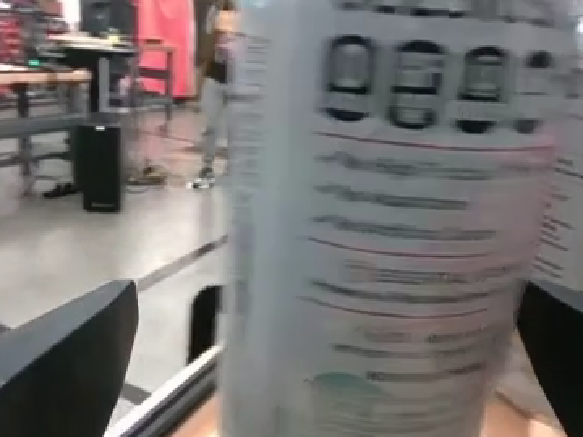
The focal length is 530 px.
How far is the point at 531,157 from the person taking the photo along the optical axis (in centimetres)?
7.9

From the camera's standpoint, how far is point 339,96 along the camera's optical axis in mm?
74

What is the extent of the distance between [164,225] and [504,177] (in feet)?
10.932

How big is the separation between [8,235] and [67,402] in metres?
3.238

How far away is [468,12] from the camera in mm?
70

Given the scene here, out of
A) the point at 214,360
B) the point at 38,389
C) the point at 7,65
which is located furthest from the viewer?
the point at 7,65

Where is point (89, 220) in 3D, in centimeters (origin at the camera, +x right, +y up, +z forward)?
(-125.2, -1.5, 323.2)

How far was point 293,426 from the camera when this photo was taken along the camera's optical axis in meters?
0.093

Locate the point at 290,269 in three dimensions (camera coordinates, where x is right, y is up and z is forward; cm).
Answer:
(0.0, -0.8, 8.5)

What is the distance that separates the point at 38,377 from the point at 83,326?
0.043ft

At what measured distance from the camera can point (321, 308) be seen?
85mm

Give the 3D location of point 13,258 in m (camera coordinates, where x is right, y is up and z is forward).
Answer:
(-1.415, -0.202, 2.639)

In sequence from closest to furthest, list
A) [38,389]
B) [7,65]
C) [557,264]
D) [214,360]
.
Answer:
[38,389]
[557,264]
[214,360]
[7,65]

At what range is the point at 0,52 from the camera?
11.124 ft

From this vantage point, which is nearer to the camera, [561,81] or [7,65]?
[561,81]

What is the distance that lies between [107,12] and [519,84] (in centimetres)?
469.3

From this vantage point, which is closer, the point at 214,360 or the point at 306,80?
the point at 306,80

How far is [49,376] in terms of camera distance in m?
0.074

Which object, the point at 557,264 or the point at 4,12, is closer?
the point at 557,264

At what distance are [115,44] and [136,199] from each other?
1.321 metres

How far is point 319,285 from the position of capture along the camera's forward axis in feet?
0.274

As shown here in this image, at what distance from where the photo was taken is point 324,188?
0.079 m

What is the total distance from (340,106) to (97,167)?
3.468 metres
